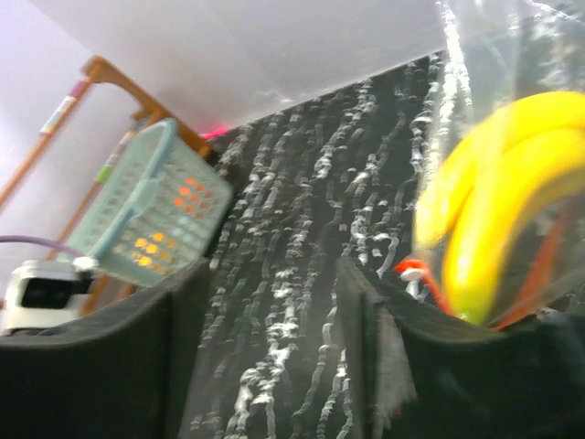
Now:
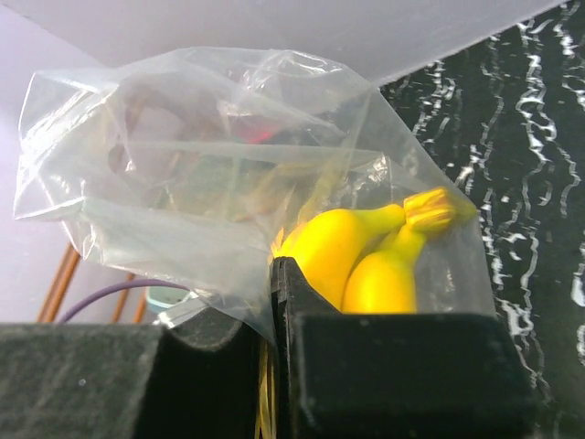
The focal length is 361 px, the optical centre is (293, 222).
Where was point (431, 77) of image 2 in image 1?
[357, 93]
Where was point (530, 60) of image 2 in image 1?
[430, 87]
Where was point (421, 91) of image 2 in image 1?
[347, 104]
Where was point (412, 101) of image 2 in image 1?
[338, 112]
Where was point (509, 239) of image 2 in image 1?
[375, 237]
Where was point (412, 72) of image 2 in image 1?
[344, 87]
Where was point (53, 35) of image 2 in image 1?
out of view
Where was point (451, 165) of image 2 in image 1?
[350, 169]
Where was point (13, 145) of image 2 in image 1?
out of view
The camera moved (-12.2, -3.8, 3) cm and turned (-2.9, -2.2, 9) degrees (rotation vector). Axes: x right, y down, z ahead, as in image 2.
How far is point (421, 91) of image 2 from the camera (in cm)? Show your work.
Match in image 1: (347, 104)
Lens distortion: small
With the camera's turn undone = (347, 104) rotated by (2.9, 2.2, -9) degrees = (341, 74)
Disparity in x = 341 - 421 = -80 px
Pixels from centre = 341 - 293 = 48 px
Depth = (focal length · move right - pixels from centre · move ahead) / disparity = (361 · (-12.2) - 48 · 3) / (-80) = (-4404.2 - 144) / (-80) = -4548.2 / (-80) = 56.9 cm
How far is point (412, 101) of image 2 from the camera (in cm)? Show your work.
Match in image 1: (338, 112)
Lens distortion: small
With the camera's turn undone = (338, 112) rotated by (2.9, 2.2, -9) degrees = (333, 84)
Disparity in x = 333 - 412 = -79 px
Pixels from centre = 333 - 293 = 40 px
Depth = (focal length · move right - pixels from centre · move ahead) / disparity = (361 · (-12.2) - 40 · 3) / (-79) = (-4404.2 - 120) / (-79) = -4524.2 / (-79) = 57.3 cm
